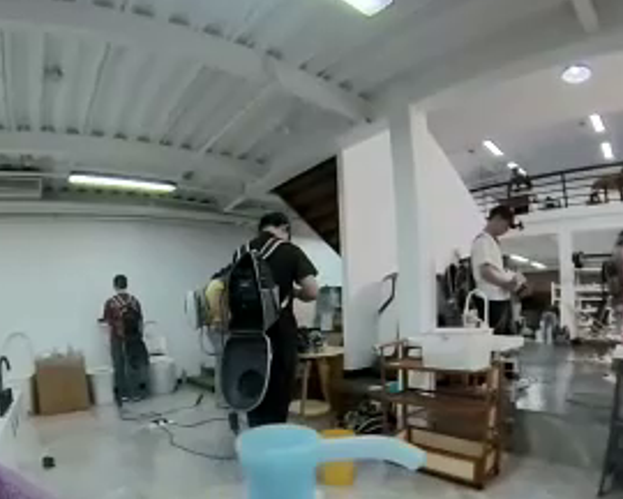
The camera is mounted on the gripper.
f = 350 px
[request] Is pixel (543, 444) set back farther from the camera than pixel (144, 423)?
[reply] No
[request] I want to know how far pixel (56, 132) is from the camera. (Unit: metres) Digits only.
[reply] 3.04
[request] Camera distance of pixel (58, 252)? (Unit: metres) Digits only.
[reply] 4.00
[request] Tell me the distance between the camera and pixel (291, 172). (Unit: metres) Digits only.
[reply] 4.17
[request] what is distance of pixel (211, 236) to the camera
(Unit: metres) Digits only.
[reply] 5.31
[request] For the log: distance between pixel (167, 447) and pixel (543, 444)? (Unit: metres) Digits only.
[reply] 2.75
[request] What's the distance from my viewpoint to pixel (167, 447)? (Unit: metres) Digits only.
[reply] 2.25
